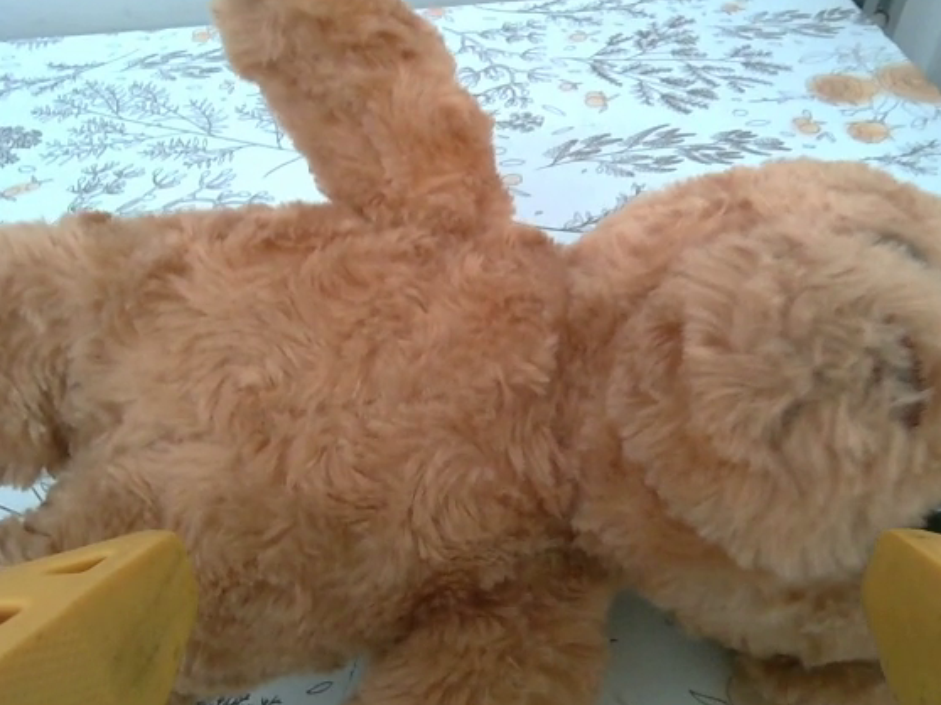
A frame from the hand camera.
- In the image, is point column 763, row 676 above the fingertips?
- no
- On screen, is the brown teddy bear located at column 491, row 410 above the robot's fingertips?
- yes
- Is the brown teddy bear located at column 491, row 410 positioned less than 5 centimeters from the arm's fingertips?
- yes
